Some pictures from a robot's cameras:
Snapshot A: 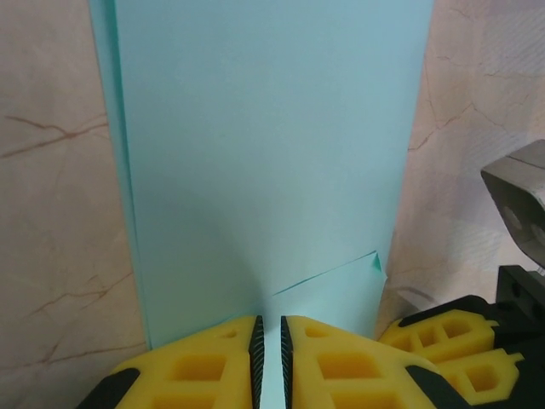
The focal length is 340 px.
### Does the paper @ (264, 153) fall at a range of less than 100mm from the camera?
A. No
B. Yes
B

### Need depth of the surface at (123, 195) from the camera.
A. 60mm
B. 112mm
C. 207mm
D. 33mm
A

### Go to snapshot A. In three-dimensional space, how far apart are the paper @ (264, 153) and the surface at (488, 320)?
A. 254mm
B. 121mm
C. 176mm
B

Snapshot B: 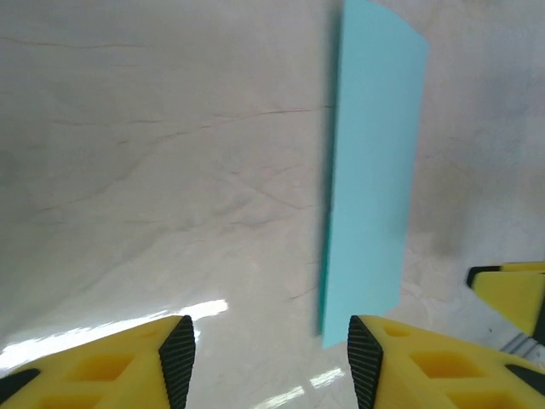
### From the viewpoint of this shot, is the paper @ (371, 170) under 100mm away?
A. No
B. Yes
A

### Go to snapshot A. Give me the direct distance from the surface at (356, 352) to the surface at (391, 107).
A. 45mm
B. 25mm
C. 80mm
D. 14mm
C

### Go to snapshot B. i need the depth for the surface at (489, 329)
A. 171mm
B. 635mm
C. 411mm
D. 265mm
C

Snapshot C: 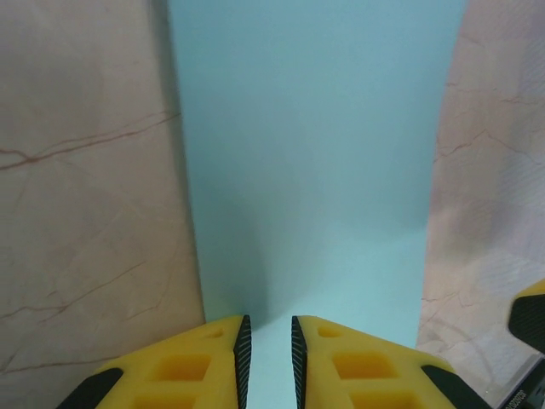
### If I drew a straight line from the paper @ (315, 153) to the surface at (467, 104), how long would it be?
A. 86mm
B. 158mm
A

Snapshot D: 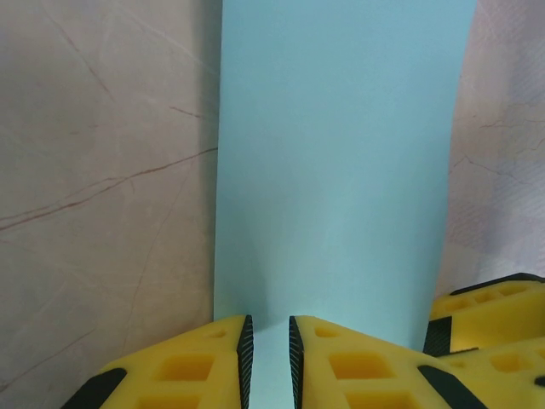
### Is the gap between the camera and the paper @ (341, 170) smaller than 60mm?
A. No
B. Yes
A

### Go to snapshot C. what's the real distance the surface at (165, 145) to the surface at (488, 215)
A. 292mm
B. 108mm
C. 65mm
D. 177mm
D

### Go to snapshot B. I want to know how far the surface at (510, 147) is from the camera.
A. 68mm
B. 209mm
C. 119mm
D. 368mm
D

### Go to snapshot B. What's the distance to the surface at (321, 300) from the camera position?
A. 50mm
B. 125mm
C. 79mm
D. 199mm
D

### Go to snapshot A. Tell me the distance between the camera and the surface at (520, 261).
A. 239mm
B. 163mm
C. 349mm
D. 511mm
C

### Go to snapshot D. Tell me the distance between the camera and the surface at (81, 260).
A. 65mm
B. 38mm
A

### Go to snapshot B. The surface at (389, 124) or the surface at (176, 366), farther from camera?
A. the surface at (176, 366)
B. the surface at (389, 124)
B

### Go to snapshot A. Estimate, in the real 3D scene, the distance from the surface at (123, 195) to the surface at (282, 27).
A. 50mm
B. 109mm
A

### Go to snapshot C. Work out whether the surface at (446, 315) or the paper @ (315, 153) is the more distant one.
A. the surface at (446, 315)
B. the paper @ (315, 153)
A

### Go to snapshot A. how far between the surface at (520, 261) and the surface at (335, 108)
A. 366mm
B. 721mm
A

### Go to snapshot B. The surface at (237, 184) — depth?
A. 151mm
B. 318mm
A

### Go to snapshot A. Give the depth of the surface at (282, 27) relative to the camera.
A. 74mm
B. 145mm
A

